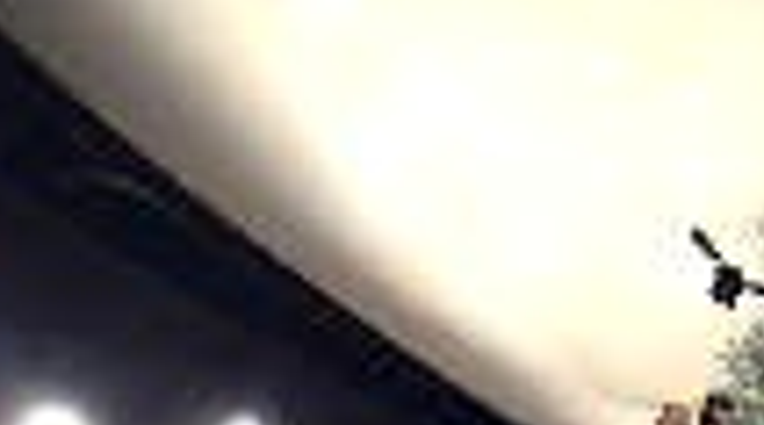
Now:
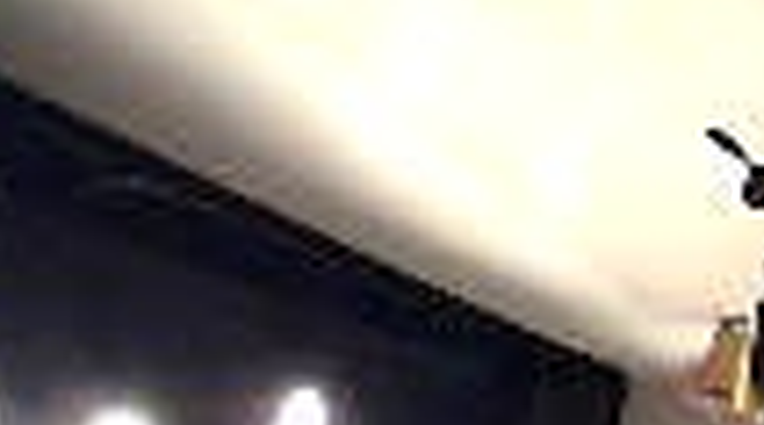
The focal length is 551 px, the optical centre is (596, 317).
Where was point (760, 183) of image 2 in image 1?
[726, 282]
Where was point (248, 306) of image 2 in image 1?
[202, 326]
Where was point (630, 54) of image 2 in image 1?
[630, 150]
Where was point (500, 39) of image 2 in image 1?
[515, 117]
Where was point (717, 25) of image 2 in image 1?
[712, 137]
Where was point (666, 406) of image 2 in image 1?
out of view
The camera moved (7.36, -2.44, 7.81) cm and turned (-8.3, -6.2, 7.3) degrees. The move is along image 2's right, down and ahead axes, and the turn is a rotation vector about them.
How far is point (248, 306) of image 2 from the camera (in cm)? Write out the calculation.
Match in image 1: (202, 326)
Lens distortion: too large to triangulate
Estimated depth ≈ 278.0 cm
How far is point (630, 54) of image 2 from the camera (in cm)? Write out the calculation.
Match in image 1: (630, 150)
Lens distortion: too large to triangulate
Estimated depth ≈ 103.6 cm
